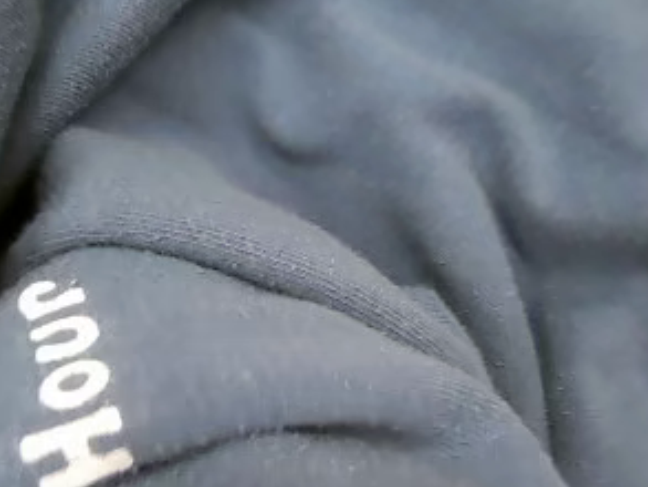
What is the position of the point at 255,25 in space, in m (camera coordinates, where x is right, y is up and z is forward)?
(-0.013, 0.039, 0.142)

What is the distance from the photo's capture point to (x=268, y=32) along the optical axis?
14.1 cm

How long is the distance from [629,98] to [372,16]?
0.150ft

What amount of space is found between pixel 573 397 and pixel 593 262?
2.3cm

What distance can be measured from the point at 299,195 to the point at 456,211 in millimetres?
26

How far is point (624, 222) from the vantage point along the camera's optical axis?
0.432 ft

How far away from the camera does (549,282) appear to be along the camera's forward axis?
0.431ft

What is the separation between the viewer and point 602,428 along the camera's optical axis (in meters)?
0.125

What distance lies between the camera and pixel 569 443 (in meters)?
0.124

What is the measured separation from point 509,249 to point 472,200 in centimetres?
1.1

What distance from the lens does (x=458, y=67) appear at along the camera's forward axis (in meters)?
0.137

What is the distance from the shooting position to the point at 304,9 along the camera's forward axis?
0.464 feet

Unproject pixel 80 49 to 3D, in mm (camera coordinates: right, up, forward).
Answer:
(-41, 32, 128)

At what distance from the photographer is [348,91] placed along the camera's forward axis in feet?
0.443

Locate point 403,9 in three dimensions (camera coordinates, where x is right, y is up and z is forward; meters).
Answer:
(0.014, 0.040, 0.140)

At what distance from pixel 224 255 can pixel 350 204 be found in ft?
0.114

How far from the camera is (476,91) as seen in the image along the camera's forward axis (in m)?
0.134
